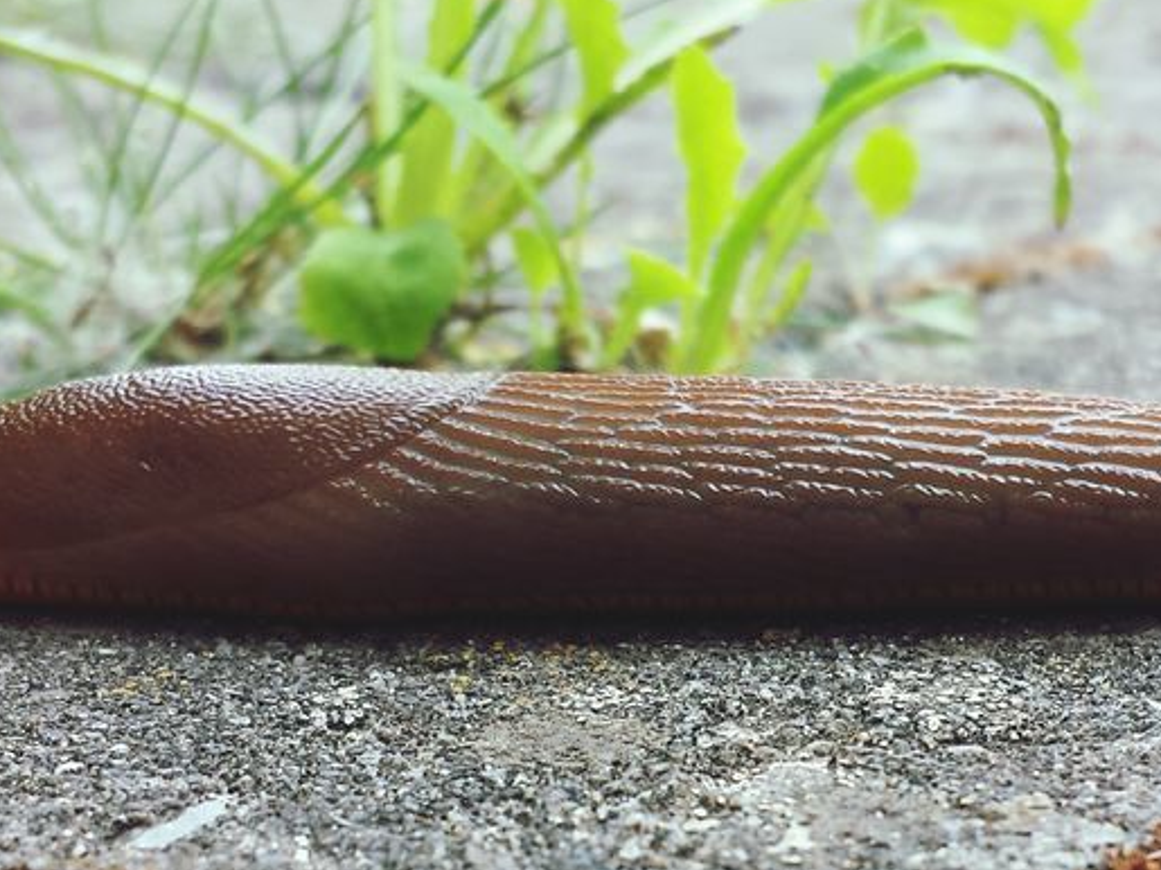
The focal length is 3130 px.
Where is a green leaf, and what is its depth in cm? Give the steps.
Position in the image: (814, 154)
Endpoints: (670, 350), (995, 52)
Size in the image = √((995 - 670)² + (350 - 52)²) = 441 px
True size ≈ 3.0 cm
Distance from the camera = focal length × true size / size in the image = 3130 × 3.0 / 441 = 21.3 cm
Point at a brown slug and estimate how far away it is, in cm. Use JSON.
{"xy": [614, 494], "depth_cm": 19.1}
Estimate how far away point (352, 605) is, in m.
0.194
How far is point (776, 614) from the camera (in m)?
0.194
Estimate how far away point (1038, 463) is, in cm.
19.4
